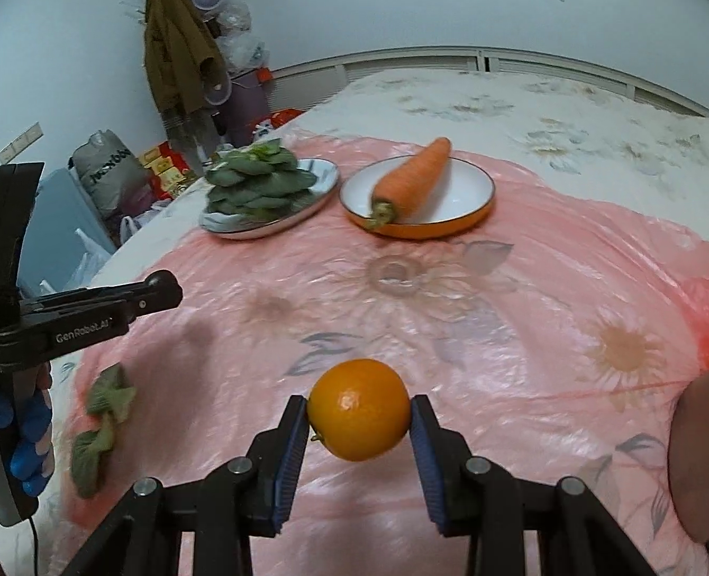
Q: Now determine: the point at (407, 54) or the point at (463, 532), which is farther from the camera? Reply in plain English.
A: The point at (407, 54) is further away.
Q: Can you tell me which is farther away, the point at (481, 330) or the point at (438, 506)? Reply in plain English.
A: That would be the point at (481, 330).
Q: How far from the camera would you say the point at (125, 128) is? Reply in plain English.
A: The depth is 48.6 in.
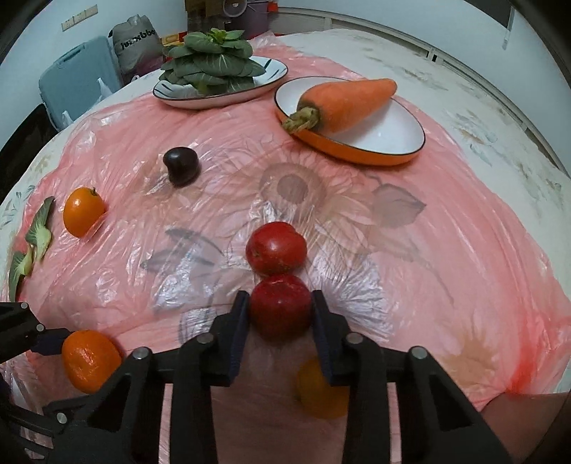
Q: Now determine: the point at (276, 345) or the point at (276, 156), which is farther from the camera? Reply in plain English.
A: The point at (276, 156) is further away.
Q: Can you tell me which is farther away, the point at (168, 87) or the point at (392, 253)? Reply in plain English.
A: That would be the point at (168, 87).
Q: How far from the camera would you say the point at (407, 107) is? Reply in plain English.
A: The depth is 8.8 in.
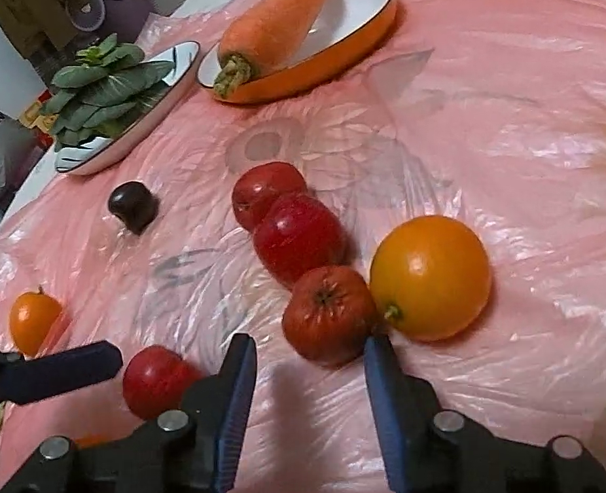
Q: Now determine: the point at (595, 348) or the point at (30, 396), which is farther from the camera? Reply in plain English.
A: The point at (30, 396) is further away.
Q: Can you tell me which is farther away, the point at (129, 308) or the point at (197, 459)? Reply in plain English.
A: That would be the point at (129, 308).
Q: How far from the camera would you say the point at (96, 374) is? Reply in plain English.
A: The depth is 5.9 in.
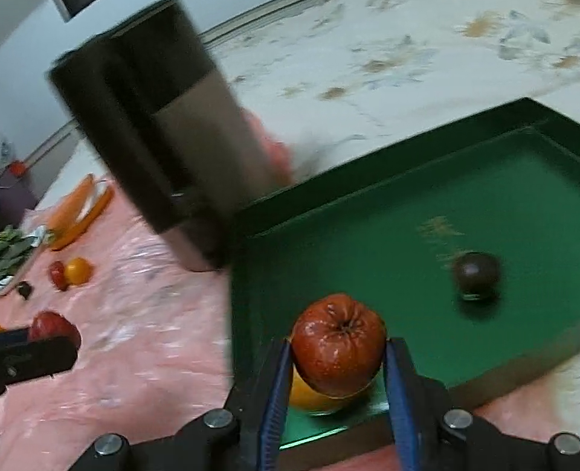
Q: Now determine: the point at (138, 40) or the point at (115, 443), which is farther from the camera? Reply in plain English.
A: The point at (138, 40) is further away.
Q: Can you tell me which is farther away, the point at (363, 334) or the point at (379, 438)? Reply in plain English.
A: That would be the point at (379, 438).
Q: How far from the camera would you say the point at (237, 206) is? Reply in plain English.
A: The depth is 13.1 in.
